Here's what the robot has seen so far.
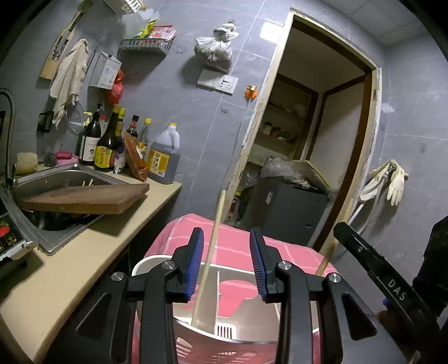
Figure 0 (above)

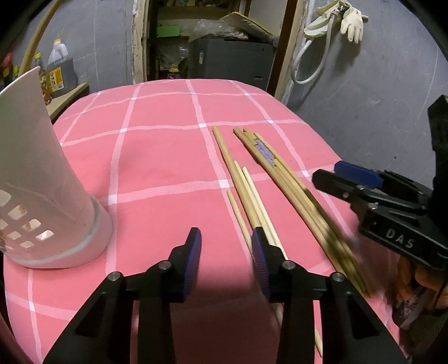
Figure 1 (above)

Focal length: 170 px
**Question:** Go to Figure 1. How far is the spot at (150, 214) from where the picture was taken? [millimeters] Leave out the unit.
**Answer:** 131

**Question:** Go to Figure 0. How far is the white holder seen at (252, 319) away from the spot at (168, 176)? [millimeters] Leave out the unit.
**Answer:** 633

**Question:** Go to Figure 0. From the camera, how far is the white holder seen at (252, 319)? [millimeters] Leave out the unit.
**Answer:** 160

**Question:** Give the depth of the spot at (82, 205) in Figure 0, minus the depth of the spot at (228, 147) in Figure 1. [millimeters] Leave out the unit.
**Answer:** 42

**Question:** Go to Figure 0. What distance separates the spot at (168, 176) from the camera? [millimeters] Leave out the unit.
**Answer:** 693

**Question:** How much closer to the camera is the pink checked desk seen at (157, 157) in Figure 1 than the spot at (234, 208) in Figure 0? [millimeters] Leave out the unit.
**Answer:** 1632

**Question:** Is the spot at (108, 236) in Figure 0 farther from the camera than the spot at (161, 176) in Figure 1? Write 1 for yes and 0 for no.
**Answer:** 1

